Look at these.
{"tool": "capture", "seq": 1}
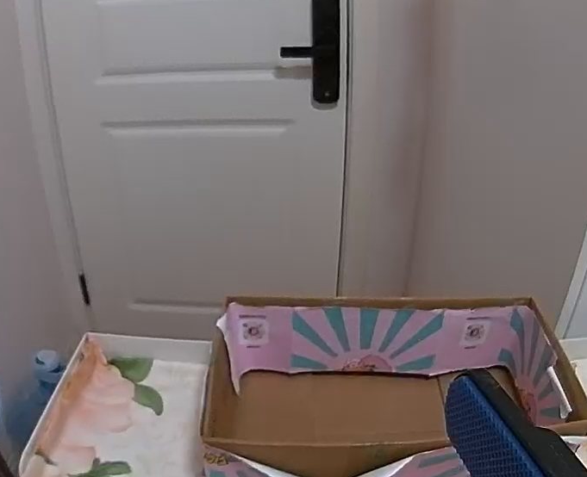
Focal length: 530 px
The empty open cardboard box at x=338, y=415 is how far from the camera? 0.492 m
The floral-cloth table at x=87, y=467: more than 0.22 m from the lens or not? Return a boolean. True
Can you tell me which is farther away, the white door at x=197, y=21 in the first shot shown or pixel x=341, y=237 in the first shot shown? Pixel x=341, y=237 in the first shot shown
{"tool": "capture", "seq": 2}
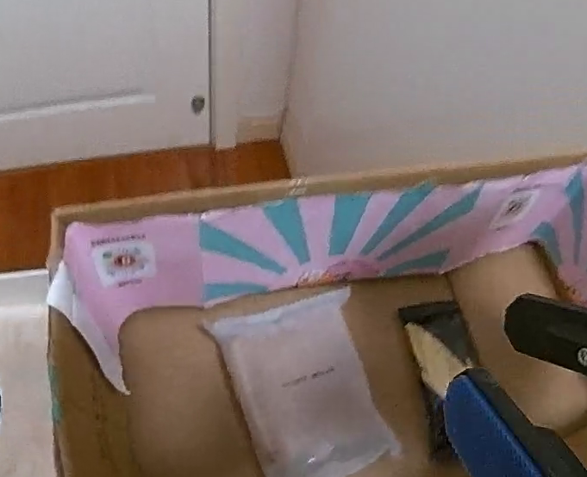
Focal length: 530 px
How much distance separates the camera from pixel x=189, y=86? 1.208 m
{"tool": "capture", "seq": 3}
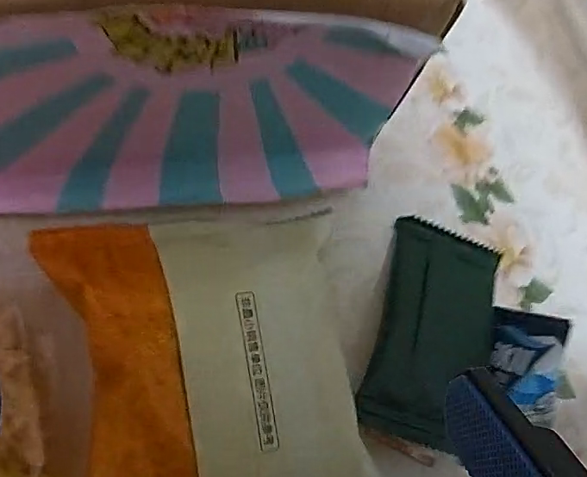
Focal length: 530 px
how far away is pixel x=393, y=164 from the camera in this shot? 0.238 m
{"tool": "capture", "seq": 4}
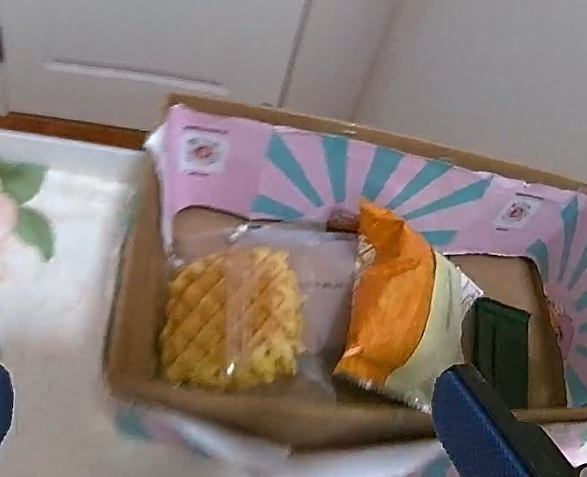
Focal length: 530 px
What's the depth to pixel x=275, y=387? 0.272 m
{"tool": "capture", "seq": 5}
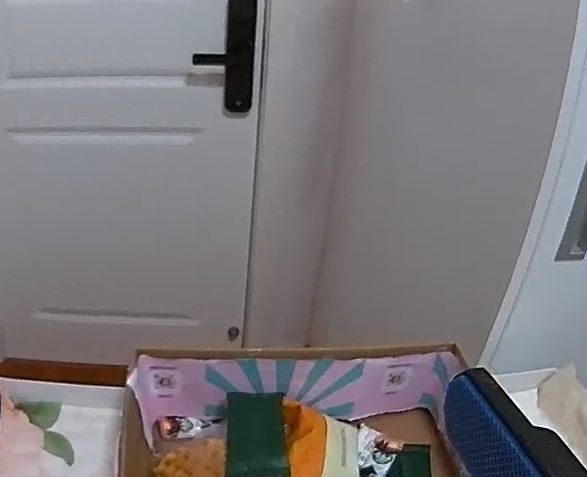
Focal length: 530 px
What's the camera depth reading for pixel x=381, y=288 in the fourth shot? 0.287 m
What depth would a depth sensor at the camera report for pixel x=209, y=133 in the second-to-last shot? 0.305 m
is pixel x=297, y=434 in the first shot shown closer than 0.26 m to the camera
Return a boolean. False
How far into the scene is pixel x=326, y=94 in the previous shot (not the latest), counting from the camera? 1.320 m
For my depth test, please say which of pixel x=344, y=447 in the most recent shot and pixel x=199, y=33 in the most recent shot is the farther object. Pixel x=199, y=33 in the most recent shot
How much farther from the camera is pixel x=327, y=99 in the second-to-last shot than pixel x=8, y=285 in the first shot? 0.190 m
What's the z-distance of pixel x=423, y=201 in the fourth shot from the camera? 0.347 m
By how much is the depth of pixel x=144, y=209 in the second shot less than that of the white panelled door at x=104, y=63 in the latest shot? 0.864 m
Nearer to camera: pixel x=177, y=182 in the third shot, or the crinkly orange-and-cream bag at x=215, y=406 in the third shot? The crinkly orange-and-cream bag at x=215, y=406 in the third shot
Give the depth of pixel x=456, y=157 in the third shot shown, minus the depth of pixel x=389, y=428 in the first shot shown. -0.230 m
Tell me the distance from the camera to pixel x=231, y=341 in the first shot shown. 0.484 m
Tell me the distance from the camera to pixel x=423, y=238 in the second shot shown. 0.293 m
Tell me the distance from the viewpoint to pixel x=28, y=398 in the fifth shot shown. 0.485 m
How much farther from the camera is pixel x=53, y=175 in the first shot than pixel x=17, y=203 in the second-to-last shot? 0.964 m
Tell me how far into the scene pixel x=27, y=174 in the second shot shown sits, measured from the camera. 1.265 m
